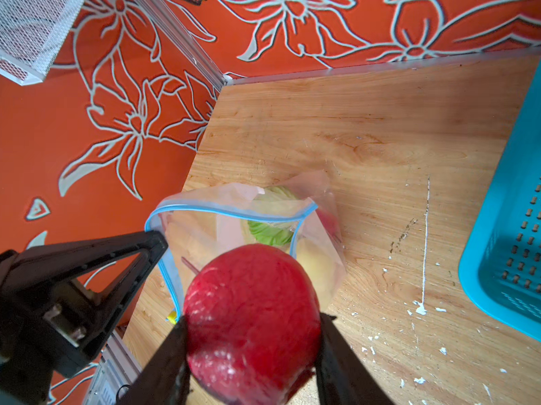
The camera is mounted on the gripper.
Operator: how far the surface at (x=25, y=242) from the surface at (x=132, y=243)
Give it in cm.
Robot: About 47.8 cm.
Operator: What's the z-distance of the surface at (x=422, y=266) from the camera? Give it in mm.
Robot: I'd estimate 332 mm.
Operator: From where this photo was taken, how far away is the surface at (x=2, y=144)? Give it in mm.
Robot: 363 mm or so.
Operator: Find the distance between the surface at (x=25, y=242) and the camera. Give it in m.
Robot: It's 0.418 m away.
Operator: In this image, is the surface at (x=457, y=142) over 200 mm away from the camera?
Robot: yep
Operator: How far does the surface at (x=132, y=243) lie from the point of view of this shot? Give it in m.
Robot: The surface at (x=132, y=243) sits about 0.149 m away.
